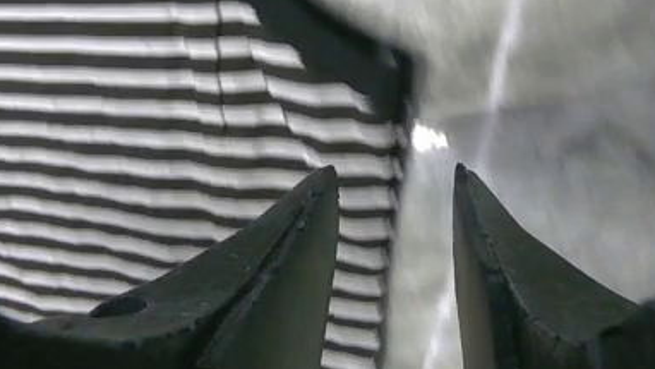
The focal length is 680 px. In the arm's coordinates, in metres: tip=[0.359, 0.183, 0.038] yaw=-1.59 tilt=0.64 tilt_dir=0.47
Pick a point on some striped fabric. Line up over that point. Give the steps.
Striped fabric: at (81, 108)
Where the gripper would land: (429, 144)
Error right in the image ≈ -0.111 m
Error up in the image ≈ -0.001 m
Image right, in the arm's axes = (cos(yaw), sin(yaw)) = (cos(-1.59), sin(-1.59)) = (-0.019, -1.000)
Image up, in the arm's axes = (-sin(yaw), cos(yaw)) = (1.000, -0.019)
Move = error right · image right + error up · image up = -0.111 · (-0.019, -1.000) + (-0.001) · (1.000, -0.019) = (0.001, 0.111) m
Goal = tip + move = (0.359, 0.183) + (0.001, 0.111) = (0.360, 0.294) m
Length of the move = √(0.001² + 0.111²) = 0.111 m
Already lined up (within 0.02 m)? 0.111 ≥ 0.02, so no
